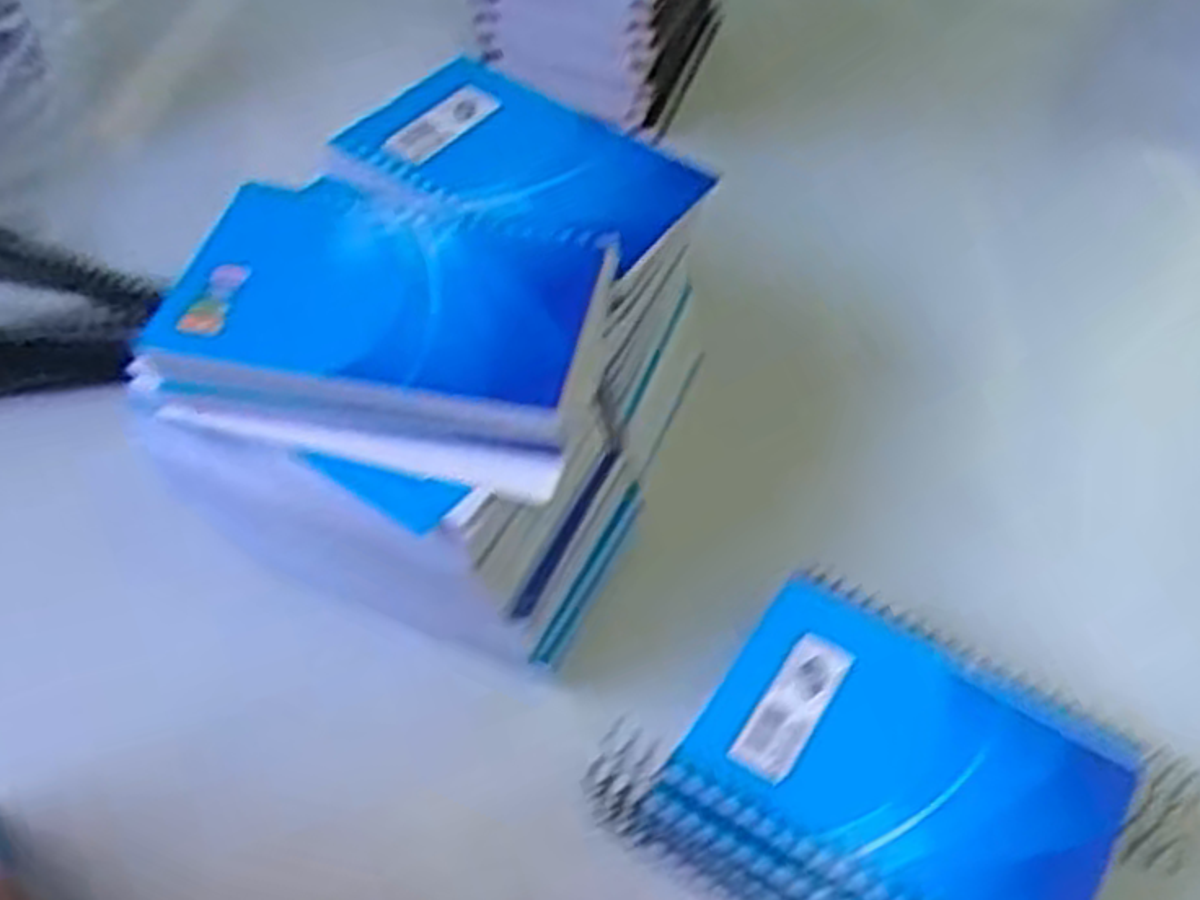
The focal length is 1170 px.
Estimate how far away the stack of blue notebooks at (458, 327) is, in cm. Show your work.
Opposite edges: (555, 99), (324, 588)
Actual size: about 20.8 cm
Apparent size = sqrt((555 - 324)^2 + (588 - 99)^2) = 541 px
Distance = focal length * actual size / apparent size = 1170 * 20.8 / 541 = 45.0 cm
